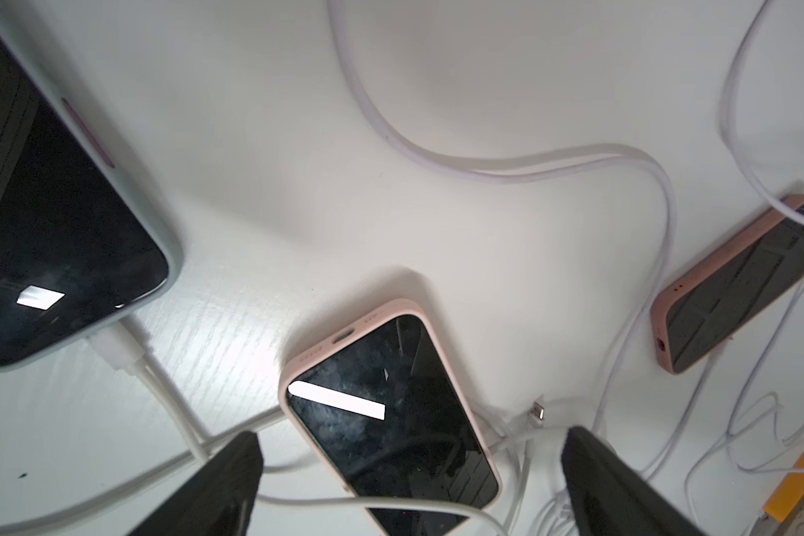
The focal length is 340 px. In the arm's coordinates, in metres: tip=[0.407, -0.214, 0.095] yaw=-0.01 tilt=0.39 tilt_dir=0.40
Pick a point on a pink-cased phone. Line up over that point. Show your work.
Pink-cased phone: at (398, 307)
Where the gripper would land: (358, 305)
Error right in the image ≈ 0.018 m
Error up in the image ≈ 0.000 m
Image right, in the arm's axes = (cos(yaw), sin(yaw)) = (cos(-0.01), sin(-0.01)) = (1.000, -0.010)
Image up, in the arm's axes = (-sin(yaw), cos(yaw)) = (0.010, 1.000)
Move = error right × image right + error up × image up = 0.018 × (1.000, -0.010) + 0.000 × (0.010, 1.000) = (0.018, 0.000) m
New position = tip + move = (0.407, -0.214) + (0.018, 0.000) = (0.425, -0.214) m
Length of the move = √(0.018² + 0.000²) = 0.018 m
Already lined up (within 0.02 m)? 0.018 < 0.02, so yes
